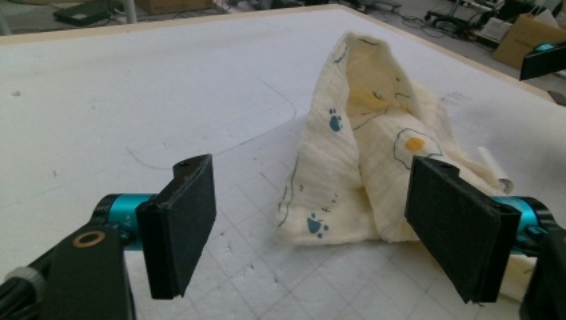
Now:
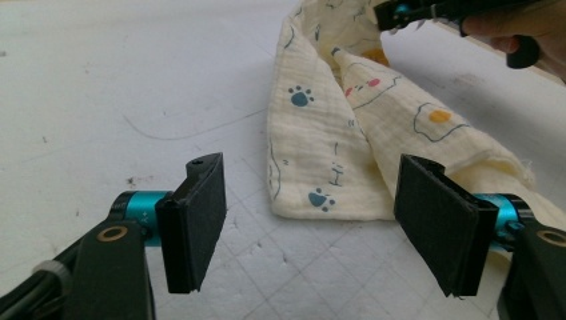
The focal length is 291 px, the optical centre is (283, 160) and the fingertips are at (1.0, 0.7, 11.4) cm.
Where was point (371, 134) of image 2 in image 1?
[362, 160]
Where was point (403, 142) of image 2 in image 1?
[386, 168]
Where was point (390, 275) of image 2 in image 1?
[375, 292]
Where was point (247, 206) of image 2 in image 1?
[241, 230]
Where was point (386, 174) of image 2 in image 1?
[372, 198]
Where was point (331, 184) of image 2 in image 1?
[323, 210]
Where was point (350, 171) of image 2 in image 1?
[342, 198]
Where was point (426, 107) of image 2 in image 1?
[404, 133]
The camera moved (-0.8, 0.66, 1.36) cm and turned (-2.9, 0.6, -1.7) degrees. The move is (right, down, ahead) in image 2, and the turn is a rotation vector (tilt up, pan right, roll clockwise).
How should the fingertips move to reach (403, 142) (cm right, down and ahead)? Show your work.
Same point in image 1: (386, 168)
Lens distortion: small
Without the rotation = (386, 168) rotated by (2.9, -0.6, 1.7) degrees = (382, 156)
Disparity in x = 382 - 403 = -21 px
Pixels from centre = 382 - 283 = 99 px
Depth = (focal length * move right - pixels from centre * move ahead) / disparity = (291 * (-0.8) - 99 * 1.36) / (-21) = (-232.8 - 134.64) / (-21) = -367.44 / (-21) = 17.5 cm
Right of the camera = (x - centre x) * depth / focal length = (403 - 283) * 17.5 / 291 = 7.2 cm
Down from the camera = (y - centre y) * depth / focal length = (142 - 160) * 17.5 / 291 = -1.1 cm
From the fingertips = (right, down, depth) - fingertips = (7.2, -1.1, 17.5) - (1.0, 0.7, 11.4) = (6.2, -1.8, 6.1) cm
Between the fingers? no
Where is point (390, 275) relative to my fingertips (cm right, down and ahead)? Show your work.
Same point in image 1: (375, 292)
Lens distortion: small
Without the rotation = (375, 292) rotated by (2.9, -0.6, 1.7) degrees = (366, 277)
Disparity in x = 366 - 390 = -24 px
Pixels from centre = 366 - 283 = 83 px
Depth = (focal length * move right - pixels from centre * move ahead) / disparity = (291 * (-0.8) - 83 * 1.36) / (-24) = (-232.8 - 112.88) / (-24) = -345.68 / (-24) = 14.4 cm
Right of the camera = (x - centre x) * depth / focal length = (390 - 283) * 14.4 / 291 = 5.3 cm
Down from the camera = (y - centre y) * depth / focal length = (275 - 160) * 14.4 / 291 = 5.7 cm
From the fingertips = (right, down, depth) - fingertips = (5.3, 5.7, 14.4) - (1.0, 0.7, 11.4) = (4.3, 5.0, 3.0) cm
Between the fingers? no
